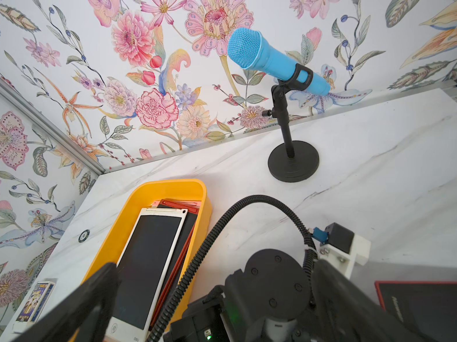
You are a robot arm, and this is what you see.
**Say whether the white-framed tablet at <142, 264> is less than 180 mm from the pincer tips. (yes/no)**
no

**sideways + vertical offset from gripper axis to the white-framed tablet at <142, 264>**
left: 159 mm, down: 288 mm

